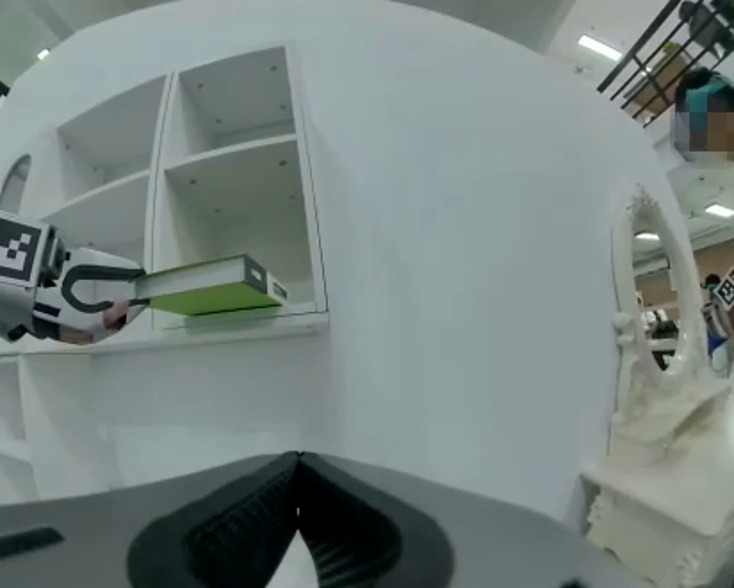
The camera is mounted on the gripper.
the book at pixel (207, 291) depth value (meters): 0.258
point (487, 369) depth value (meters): 0.653
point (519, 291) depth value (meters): 0.699
